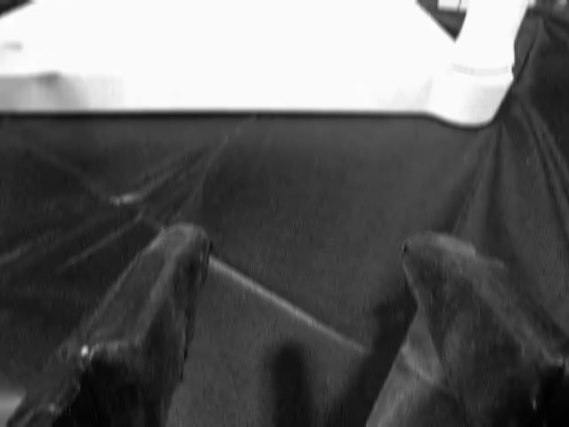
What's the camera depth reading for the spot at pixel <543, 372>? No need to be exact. Roughly 0.06 m
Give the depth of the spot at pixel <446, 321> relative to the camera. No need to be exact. Roughly 0.09 m
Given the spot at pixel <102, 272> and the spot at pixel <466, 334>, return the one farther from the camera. The spot at pixel <102, 272>
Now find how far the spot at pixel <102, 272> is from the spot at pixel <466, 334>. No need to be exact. Roughly 0.18 m
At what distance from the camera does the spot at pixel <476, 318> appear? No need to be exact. Roughly 0.08 m
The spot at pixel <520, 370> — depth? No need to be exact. Roughly 0.06 m
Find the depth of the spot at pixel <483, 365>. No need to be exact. Roughly 0.07 m
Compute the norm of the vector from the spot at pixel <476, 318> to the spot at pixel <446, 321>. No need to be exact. Roughly 0.01 m
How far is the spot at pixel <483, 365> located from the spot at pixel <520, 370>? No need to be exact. Roughly 0.01 m
